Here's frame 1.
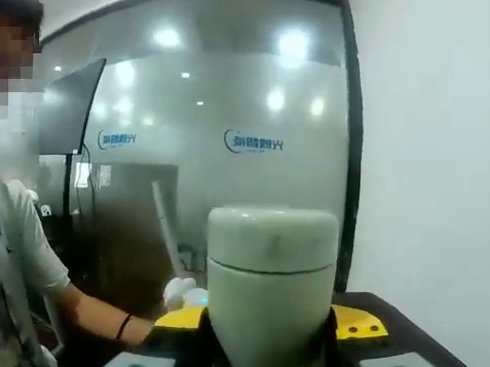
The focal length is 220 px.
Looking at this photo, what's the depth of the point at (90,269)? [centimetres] 89.3 centimetres
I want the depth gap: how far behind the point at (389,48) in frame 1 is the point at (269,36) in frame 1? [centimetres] 31.0 centimetres
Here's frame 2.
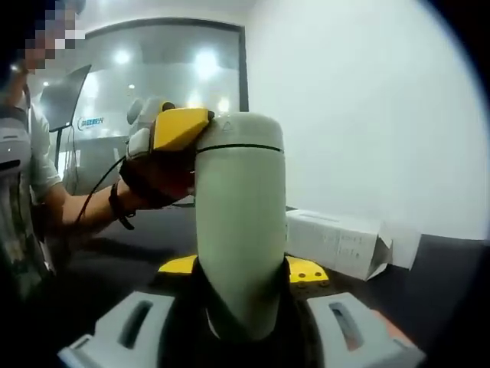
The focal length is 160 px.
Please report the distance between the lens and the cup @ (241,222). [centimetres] 7.7 centimetres
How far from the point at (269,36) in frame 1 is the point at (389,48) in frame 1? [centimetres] 56.8 centimetres
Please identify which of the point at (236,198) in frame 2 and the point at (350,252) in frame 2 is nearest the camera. The point at (236,198) in frame 2
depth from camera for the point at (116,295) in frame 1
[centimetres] 89.3 centimetres
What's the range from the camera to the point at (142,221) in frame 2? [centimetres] 44.2 centimetres
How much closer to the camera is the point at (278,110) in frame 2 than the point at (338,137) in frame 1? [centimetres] 14.6 centimetres
